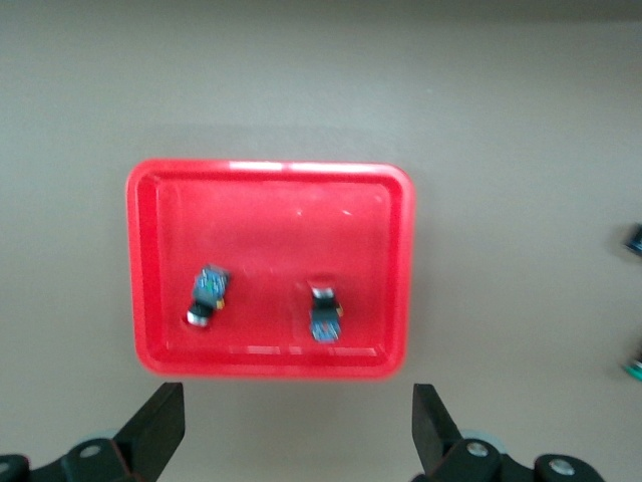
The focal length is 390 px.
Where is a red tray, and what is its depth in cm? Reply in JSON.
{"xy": [286, 226], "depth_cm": 48.1}
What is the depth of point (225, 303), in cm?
49.6
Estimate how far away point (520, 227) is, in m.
0.488
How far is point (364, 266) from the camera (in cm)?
49.2
